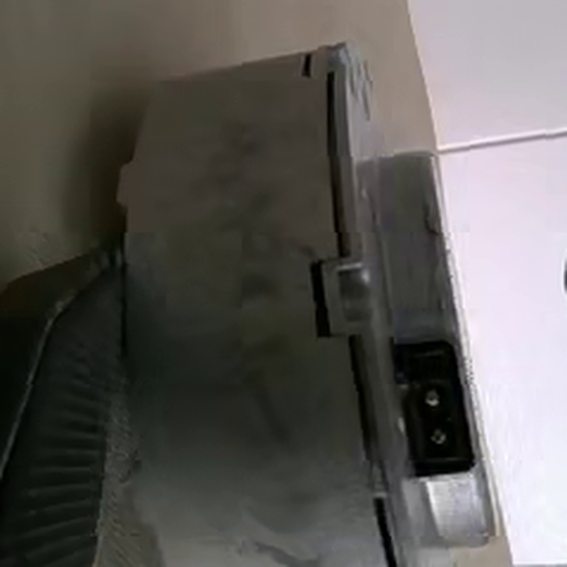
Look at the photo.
| true length of the small connector block | 0.6 inches. |
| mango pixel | Not in frame. |
